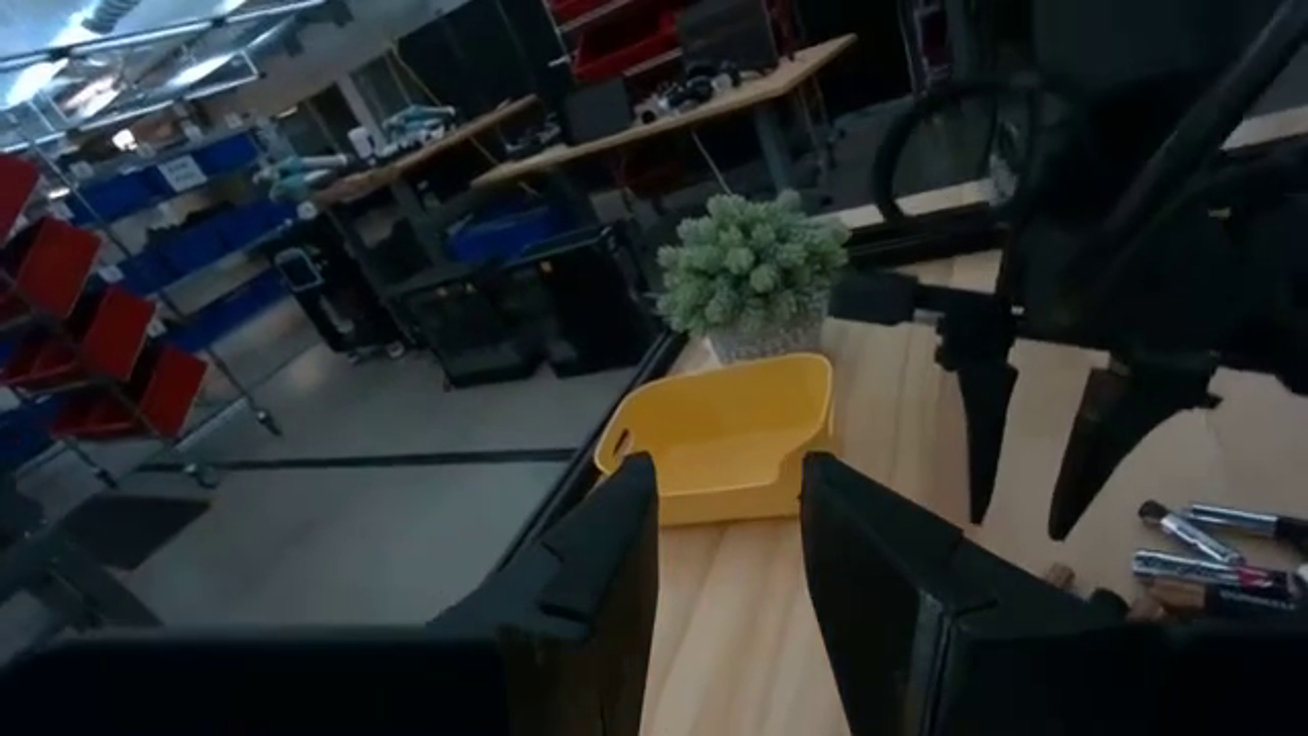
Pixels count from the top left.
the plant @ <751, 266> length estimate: 14 centimeters.
